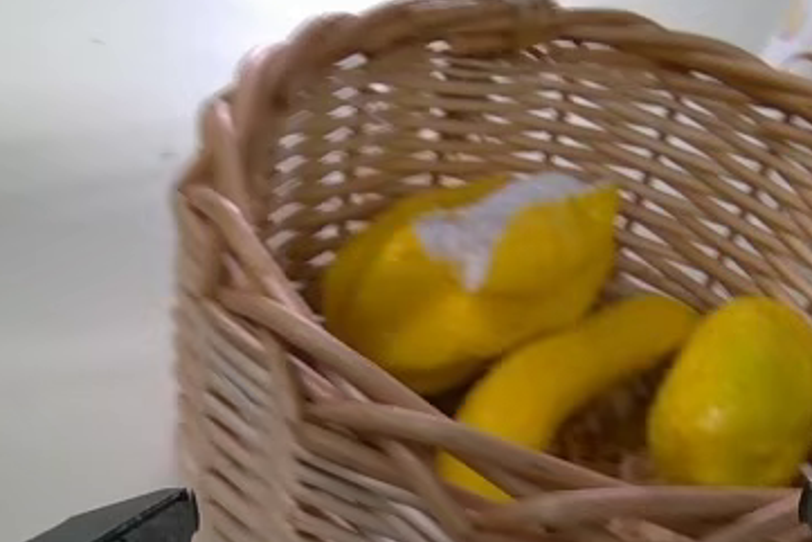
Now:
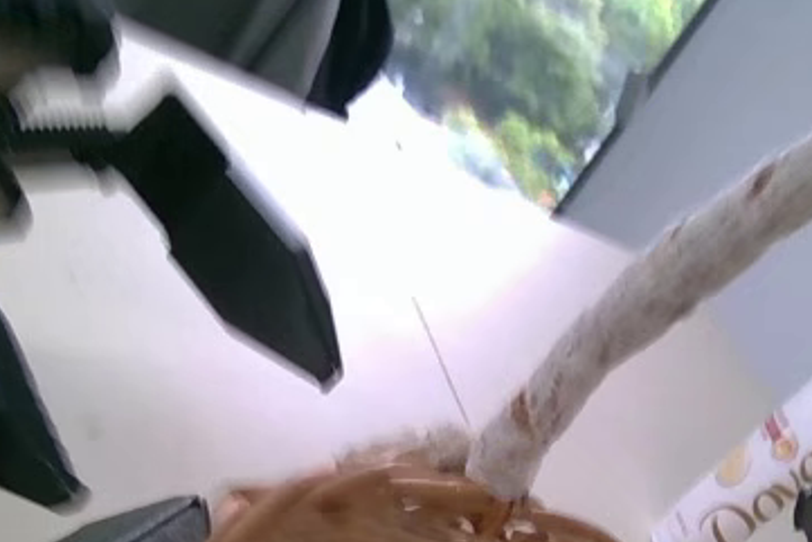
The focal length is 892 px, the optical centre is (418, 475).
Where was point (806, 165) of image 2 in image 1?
out of view
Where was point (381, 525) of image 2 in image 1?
[420, 72]
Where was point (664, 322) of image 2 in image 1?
out of view
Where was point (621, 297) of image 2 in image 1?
out of view
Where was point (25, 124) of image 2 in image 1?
out of view
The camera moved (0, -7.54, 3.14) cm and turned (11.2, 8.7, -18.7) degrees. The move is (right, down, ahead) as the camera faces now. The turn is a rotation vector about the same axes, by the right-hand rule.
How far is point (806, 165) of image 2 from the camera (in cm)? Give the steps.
Same point in image 1: out of view, so can't triangulate
Depth by eye ≈ 15.3 cm
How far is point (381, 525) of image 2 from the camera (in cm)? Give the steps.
Same point in image 1: (420, 72)
Lens distortion: small
With the camera's turn undone = (420, 72) rotated by (-11.2, -8.7, 18.7) degrees = (384, 263)
Shift in y = 263 − 525 = -262 px
Pixels from centre = 263 − 475 = -212 px
Depth = (focal length × move down − pixels from centre × move ahead) / shift = (892 × (-7.54) − (-212) × 3.14) / (-262) = (-6725.68 − (-665.68)) / (-262) = -6060 / (-262) = 23.1 cm
